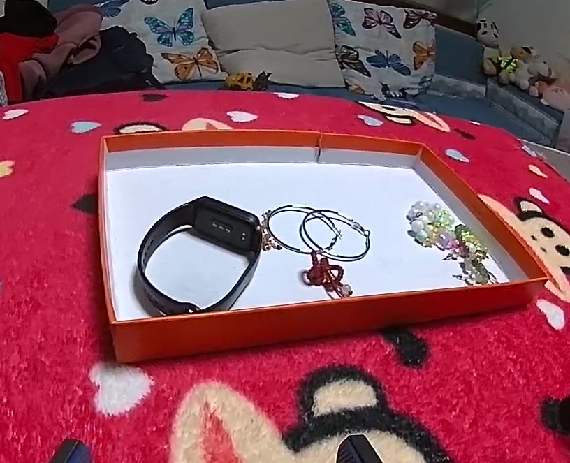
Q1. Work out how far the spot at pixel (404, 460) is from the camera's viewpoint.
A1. The camera is 17.4 cm from the spot at pixel (404, 460).

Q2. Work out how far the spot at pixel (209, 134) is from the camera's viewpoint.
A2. The camera is 33.8 cm from the spot at pixel (209, 134).

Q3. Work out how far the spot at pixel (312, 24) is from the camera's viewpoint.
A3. The camera is 180.3 cm from the spot at pixel (312, 24).

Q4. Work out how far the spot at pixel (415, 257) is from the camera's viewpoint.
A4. The camera is 30.5 cm from the spot at pixel (415, 257).

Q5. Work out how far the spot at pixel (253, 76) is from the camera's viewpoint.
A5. The camera is 166.5 cm from the spot at pixel (253, 76).

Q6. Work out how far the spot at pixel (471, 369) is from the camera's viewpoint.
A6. The camera is 23.4 cm from the spot at pixel (471, 369).

